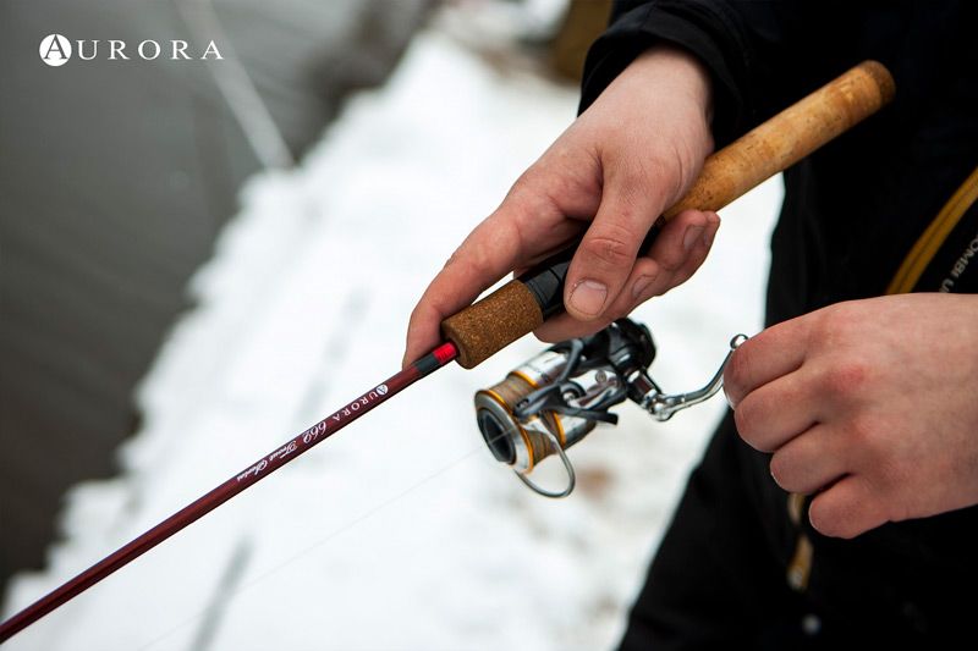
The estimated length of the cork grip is 31 centimeters.
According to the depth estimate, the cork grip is 74 centimeters from the camera.
